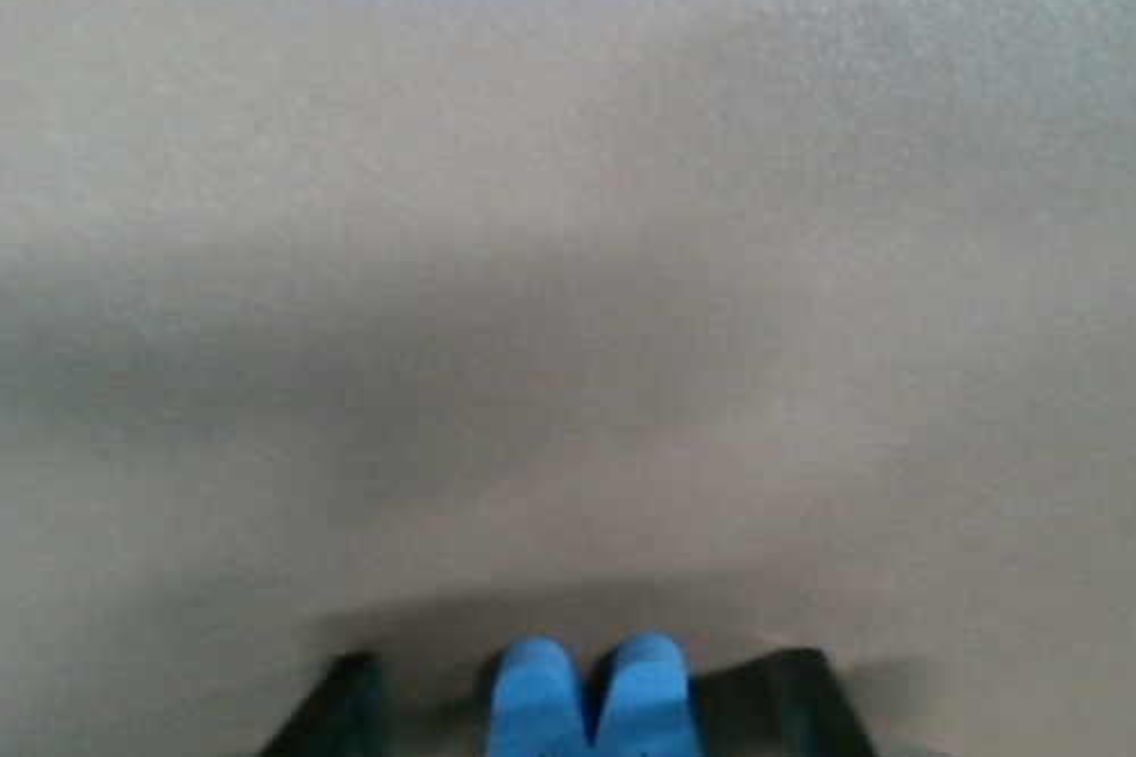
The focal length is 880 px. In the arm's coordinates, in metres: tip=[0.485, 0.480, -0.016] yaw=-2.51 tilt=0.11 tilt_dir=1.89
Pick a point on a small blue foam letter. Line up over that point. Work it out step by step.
Small blue foam letter: pixel (537, 714)
Where the gripper would land: (583, 675)
Gap right in the picture ~ -0.005 m
Gap up in the picture ~ 0.006 m (as if seen from straight overhead; perspective puts the point's pixel below the landing spot)
Picture right, in the arm's axes = (cos(yaw), sin(yaw)) = (cos(-2.51), sin(-2.51)) = (-0.807, -0.590)
Picture up, in the arm's axes = (-sin(yaw), cos(yaw)) = (0.590, -0.807)
Move = gap right * picture right + gap up * picture up = -0.005 * (-0.807, -0.590) + 0.006 * (0.590, -0.807) = (0.008, -0.002) m
Target = tip + move = (0.485, 0.480) + (0.008, -0.002) = (0.493, 0.478) m
Length of the move = sqrt(0.008**2 + (-0.002)**2) = 0.008 m
Lined up before the move (within 0.02 m)? 0.008 < 0.02, so yes
